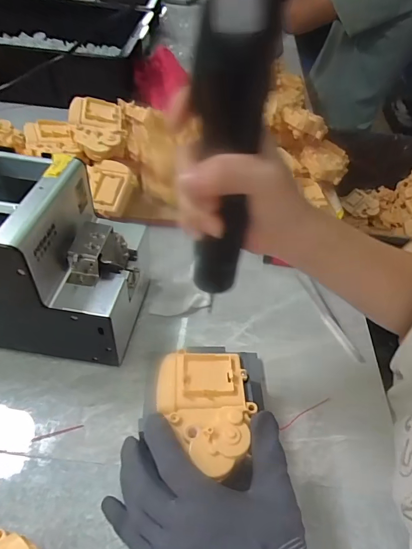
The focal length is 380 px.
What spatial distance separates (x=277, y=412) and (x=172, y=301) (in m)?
0.163

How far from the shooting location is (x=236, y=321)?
16.43 inches

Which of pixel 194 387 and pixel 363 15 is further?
pixel 363 15

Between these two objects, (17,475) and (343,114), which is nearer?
(17,475)

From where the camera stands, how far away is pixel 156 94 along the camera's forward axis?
0.816m

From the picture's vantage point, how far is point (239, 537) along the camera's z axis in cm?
22.3

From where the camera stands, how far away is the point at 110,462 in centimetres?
30.7

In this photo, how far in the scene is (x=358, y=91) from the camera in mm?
1007

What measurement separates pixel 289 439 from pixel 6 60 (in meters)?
0.769

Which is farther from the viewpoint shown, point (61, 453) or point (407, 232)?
point (407, 232)

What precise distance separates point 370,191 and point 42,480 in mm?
973

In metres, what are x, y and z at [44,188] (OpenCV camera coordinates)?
(-0.134, -0.070, 0.316)

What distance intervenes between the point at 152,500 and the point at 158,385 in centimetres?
8.1

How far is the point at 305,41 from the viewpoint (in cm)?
114.6

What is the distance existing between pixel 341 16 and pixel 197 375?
92.4cm

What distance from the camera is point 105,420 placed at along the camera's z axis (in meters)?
0.330

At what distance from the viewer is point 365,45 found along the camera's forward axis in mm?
895

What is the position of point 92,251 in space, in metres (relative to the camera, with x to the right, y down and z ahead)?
(-0.098, -0.020, 0.330)

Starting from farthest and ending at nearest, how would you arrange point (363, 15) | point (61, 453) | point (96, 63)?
point (363, 15), point (96, 63), point (61, 453)

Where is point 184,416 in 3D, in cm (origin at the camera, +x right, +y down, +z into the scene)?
(-1.6, 10.7, 28.0)

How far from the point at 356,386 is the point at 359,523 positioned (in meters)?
0.120

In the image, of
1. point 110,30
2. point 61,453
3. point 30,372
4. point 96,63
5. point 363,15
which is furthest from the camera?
point 110,30

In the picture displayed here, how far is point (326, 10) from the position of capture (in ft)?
2.771
